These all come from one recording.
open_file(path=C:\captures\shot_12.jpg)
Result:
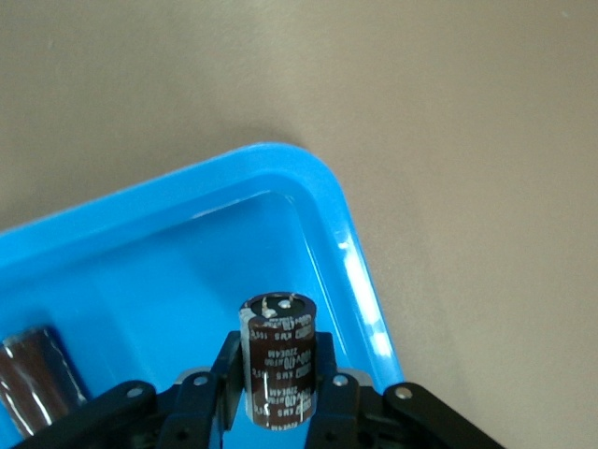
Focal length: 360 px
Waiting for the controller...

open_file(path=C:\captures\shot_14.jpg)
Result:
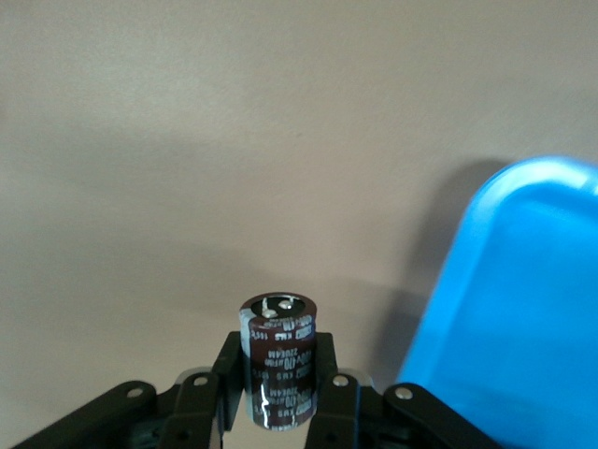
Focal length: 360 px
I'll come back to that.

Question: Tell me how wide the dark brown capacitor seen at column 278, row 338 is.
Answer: ~2.6 cm.

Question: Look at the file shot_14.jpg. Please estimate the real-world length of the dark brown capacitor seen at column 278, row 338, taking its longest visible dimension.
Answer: ~5.2 cm.

